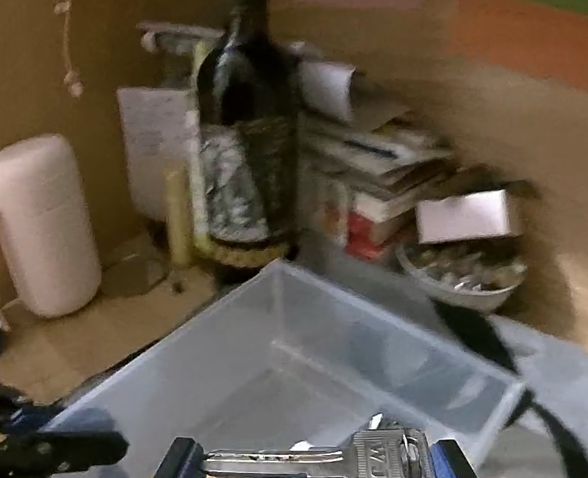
| 3D dist the silver key at pixel [325, 466] to the surface at [81, 300] | 0.339 metres. |
| d(the surface at [171, 322], the surface at [248, 145]) | 0.165 metres. |
| the silver key at pixel [325, 466] depth value | 0.110 metres. |
